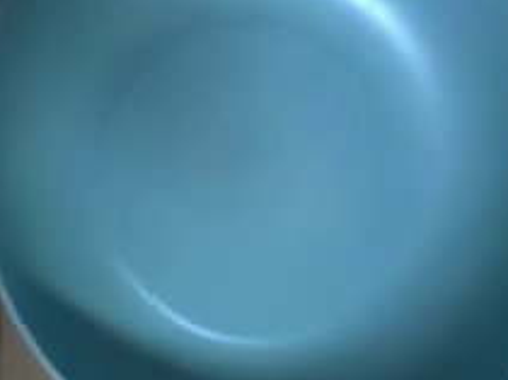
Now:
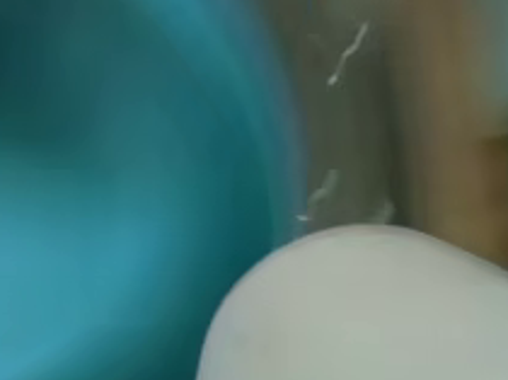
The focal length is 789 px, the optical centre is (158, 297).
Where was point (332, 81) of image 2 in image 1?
out of view
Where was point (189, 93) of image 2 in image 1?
[501, 91]
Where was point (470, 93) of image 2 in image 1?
out of view
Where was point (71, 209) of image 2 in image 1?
[368, 190]
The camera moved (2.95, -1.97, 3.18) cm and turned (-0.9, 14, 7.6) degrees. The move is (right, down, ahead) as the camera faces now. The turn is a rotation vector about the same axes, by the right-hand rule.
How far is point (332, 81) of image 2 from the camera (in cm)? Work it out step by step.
Match in image 1: out of view, so can't triangulate
Depth by eye ≈ 33.8 cm
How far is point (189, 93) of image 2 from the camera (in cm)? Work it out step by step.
Match in image 1: (501, 91)
Lens distortion: small
With the camera's turn undone = (501, 91) rotated by (0.9, -14, -7.6) degrees = (263, 63)
Disparity in x = 263 - 189 = 74 px
Pixels from centre = 263 - 158 = 105 px
Depth = (focal length × move right - pixels from centre × move ahead) / disparity = (789 × 2.95 - 105 × 3.18) / 74 = (2327.55 - 333.9) / 74 = 1993.65 / 74 = 26.9 cm
